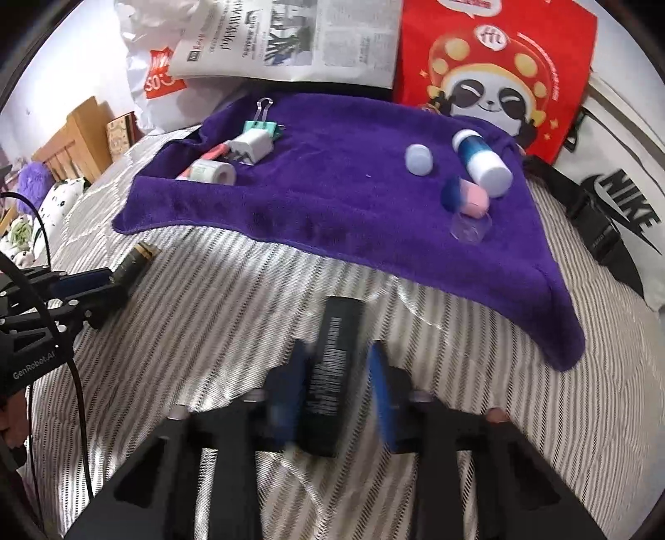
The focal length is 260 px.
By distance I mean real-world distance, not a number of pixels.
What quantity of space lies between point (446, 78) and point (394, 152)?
0.395ft

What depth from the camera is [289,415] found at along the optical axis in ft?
0.23

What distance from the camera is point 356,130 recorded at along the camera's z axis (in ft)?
0.83

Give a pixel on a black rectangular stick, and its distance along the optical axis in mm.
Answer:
(333,374), 110 mm

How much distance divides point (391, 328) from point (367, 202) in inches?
3.79

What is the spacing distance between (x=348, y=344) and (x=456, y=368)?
0.202 feet

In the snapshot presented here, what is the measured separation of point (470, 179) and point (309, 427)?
23.6cm

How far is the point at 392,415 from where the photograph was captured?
2.86 inches

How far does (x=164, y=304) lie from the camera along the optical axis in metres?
0.14

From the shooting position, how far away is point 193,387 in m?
0.11

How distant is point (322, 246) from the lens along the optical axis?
0.15 metres

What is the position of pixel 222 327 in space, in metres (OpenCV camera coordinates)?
(-0.065, 0.026, 0.134)

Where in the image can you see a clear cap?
[470, 227]

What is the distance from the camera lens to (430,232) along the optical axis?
0.12m

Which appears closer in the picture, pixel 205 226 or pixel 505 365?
pixel 505 365

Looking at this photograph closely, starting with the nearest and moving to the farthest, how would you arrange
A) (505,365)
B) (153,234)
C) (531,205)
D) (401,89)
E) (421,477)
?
(421,477)
(505,365)
(531,205)
(153,234)
(401,89)

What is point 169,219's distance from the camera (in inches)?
6.91

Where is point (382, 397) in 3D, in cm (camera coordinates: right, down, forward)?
(1.6, 4.1, 8.4)

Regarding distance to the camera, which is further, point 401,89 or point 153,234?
point 401,89
